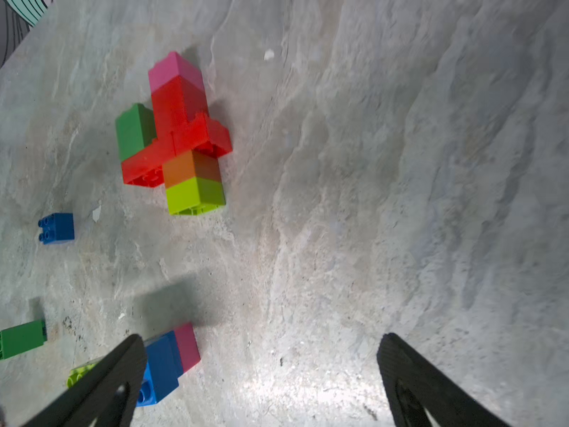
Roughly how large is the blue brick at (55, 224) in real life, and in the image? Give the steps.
True size: about 3.4 cm
Edges: (54, 213), (57, 243)
Apparent size = sqrt((57 - 54)^2 + (243 - 213)^2) = 30 px
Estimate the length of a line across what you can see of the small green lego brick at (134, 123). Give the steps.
True size: about 4.2 cm
Edges: (132, 105), (138, 151)
Apparent size = sqrt((138 - 132)^2 + (151 - 105)^2) = 46 px
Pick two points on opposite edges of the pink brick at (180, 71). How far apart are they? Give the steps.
True size: about 4.5 cm
Edges: (148, 72), (200, 71)
Apparent size = sqrt((200 - 148)^2 + (72 - 71)^2) = 52 px
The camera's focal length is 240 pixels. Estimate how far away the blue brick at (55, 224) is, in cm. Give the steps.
Depth = focal length * true size / apparent size = 240 * 3.4 / 30 = 27.2 cm
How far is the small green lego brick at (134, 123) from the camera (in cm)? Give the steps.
Depth = focal length * true size / apparent size = 240 * 4.2 / 46 = 21.9 cm
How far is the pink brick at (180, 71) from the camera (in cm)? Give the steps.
Depth = focal length * true size / apparent size = 240 * 4.5 / 52 = 20.8 cm
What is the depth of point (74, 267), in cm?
29.5
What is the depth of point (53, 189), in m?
0.33
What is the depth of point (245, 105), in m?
0.20
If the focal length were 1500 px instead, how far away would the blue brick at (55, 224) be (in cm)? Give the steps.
Depth = focal length * true size / apparent size = 1500 * 3.4 / 30 = 170.0 cm
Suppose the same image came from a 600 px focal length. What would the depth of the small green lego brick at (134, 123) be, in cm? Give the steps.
Depth = focal length * true size / apparent size = 600 * 4.2 / 46 = 54.8 cm
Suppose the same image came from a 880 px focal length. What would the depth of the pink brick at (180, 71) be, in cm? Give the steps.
Depth = focal length * true size / apparent size = 880 * 4.5 / 52 = 76.2 cm
